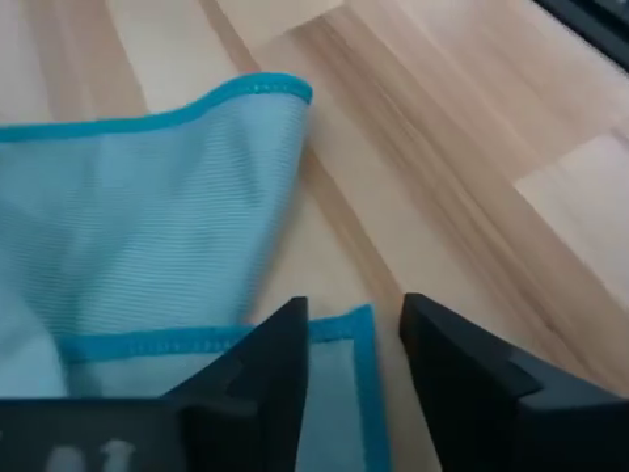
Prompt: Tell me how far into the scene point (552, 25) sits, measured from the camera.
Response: 13.3 cm.

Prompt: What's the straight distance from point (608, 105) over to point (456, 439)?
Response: 10.2 cm.

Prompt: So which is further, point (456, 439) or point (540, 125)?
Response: Point (540, 125).

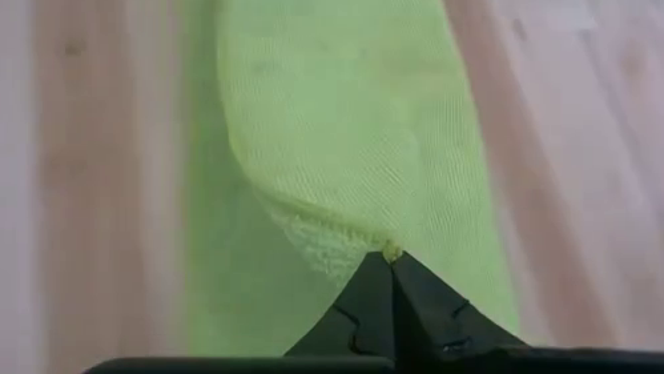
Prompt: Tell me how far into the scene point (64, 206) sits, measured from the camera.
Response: 17.7 cm.

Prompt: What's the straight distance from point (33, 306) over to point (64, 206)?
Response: 4.0 cm.

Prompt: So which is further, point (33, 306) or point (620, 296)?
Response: Point (620, 296).

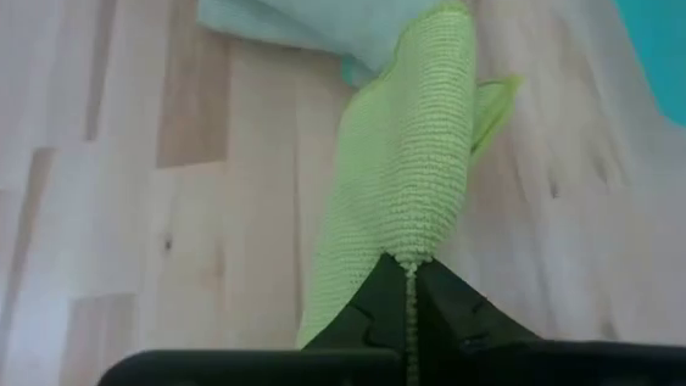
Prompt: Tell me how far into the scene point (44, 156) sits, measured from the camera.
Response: 26.4 cm.

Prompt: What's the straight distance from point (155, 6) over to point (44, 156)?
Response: 12.9 cm.

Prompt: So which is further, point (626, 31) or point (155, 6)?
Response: Point (155, 6).

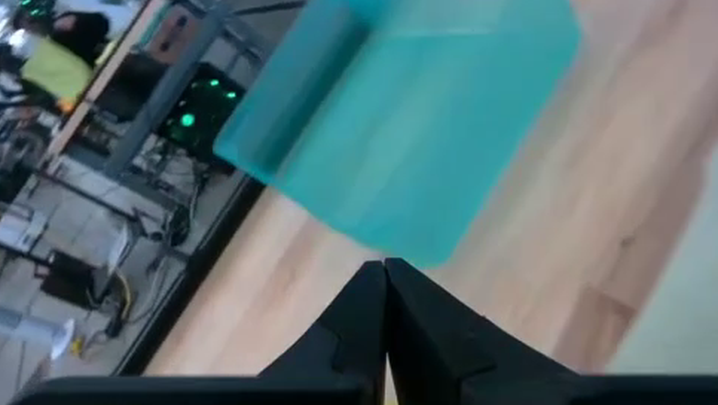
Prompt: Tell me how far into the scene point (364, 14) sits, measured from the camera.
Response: 43.6 cm.

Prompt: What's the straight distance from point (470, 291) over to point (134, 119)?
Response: 275.5 cm.

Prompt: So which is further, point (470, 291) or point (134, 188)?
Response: Point (134, 188).

